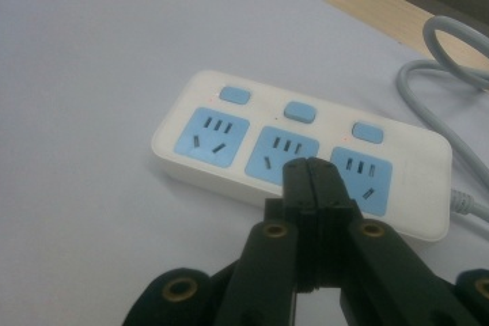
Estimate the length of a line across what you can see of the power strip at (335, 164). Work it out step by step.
Real size: about 16.6 cm
Edges: (165, 119), (450, 195)
Apparent size = sqrt((450 - 165)^2 + (195 - 119)^2) = 295 px
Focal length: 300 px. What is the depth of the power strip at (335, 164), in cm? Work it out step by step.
Distance from the camera = focal length * real size / apparent size = 300 * 16.6 / 295 = 16.9 cm
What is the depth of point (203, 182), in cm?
17.3
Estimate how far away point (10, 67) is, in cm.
22.4
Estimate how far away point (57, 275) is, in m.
0.156
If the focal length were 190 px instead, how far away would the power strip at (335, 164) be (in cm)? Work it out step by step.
Distance from the camera = focal length * real size / apparent size = 190 * 16.6 / 295 = 10.7 cm
